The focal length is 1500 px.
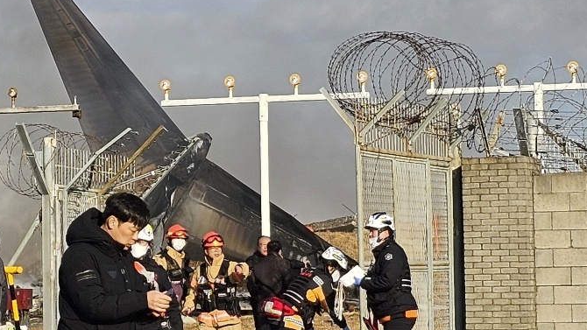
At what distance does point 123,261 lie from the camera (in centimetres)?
726

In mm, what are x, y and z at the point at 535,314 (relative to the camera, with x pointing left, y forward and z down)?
(-2571, 16074, 1593)

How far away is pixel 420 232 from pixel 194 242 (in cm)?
1876

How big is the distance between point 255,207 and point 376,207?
1901 cm

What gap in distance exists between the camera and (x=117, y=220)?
23.7ft

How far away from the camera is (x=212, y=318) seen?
15.1 metres

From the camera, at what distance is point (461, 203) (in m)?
16.8

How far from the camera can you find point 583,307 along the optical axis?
52.3ft

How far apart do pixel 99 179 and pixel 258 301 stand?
14.5 ft

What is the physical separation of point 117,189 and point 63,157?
9.34 feet

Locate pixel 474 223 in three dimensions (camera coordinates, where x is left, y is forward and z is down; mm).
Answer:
(-1969, 16453, 641)

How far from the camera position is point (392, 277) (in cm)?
1292

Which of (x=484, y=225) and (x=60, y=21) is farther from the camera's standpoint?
(x=60, y=21)

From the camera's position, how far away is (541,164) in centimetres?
1650

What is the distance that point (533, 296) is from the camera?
52.7 feet

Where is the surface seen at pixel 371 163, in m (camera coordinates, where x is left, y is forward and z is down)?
(-0.79, 15.27, -0.02)

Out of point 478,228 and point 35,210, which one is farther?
point 35,210

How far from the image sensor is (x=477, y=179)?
54.3 feet

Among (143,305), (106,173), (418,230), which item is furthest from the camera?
(106,173)

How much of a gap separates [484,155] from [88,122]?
18.6 meters

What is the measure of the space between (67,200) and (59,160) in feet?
1.56

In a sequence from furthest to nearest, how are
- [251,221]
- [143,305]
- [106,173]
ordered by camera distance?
[251,221] → [106,173] → [143,305]

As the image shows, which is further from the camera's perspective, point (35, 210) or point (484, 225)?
point (35, 210)
